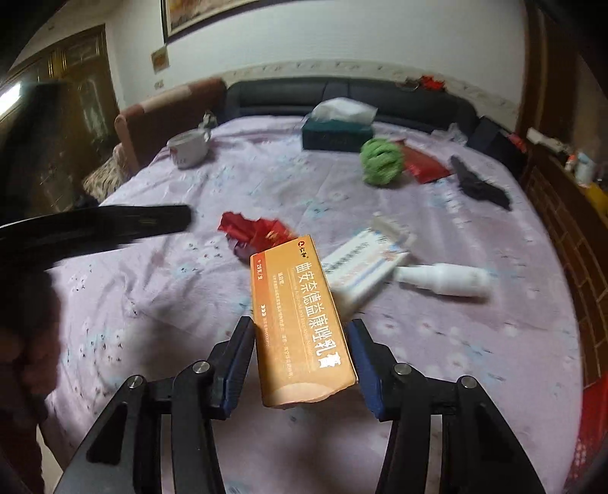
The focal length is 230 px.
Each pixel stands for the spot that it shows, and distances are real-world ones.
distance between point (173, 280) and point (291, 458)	199 mm
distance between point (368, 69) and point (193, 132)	1385 mm
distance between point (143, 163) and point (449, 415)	1760 mm
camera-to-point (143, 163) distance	1218 mm
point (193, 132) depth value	421 mm
